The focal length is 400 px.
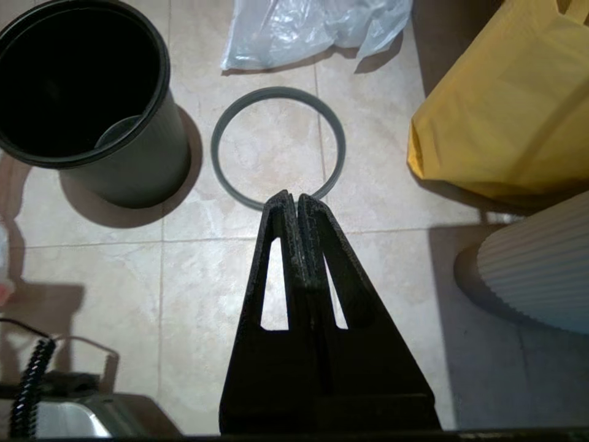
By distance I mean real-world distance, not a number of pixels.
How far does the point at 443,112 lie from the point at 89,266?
65.6cm

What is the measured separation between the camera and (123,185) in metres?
0.594

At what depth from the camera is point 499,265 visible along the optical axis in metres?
0.574

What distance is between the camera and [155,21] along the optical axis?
82.8 cm

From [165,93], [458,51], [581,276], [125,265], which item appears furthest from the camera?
[458,51]

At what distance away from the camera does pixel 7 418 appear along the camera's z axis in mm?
396

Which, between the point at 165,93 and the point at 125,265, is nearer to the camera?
the point at 165,93

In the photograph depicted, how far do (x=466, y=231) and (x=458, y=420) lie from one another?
12.47 inches

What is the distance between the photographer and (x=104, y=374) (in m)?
0.645

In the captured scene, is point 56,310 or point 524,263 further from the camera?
point 56,310

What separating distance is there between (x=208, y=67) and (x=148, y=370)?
59.2 centimetres

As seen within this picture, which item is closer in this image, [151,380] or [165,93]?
[165,93]

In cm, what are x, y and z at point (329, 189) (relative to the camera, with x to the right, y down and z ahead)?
(6.4, -5.9, 74.4)

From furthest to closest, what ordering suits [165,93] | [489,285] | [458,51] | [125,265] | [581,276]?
[458,51] > [125,265] > [489,285] > [165,93] > [581,276]

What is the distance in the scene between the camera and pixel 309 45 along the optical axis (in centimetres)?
76.5

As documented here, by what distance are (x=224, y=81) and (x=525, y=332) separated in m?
0.721

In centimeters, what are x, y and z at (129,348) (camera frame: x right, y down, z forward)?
(-28.4, 22.0, 65.9)

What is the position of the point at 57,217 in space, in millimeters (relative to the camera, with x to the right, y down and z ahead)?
(-448, -8, 713)

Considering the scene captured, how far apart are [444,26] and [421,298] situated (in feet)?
1.840

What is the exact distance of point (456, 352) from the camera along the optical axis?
0.679 metres

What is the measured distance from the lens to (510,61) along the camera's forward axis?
483 mm

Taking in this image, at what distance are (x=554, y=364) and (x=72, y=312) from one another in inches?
32.64

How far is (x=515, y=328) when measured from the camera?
0.695 meters
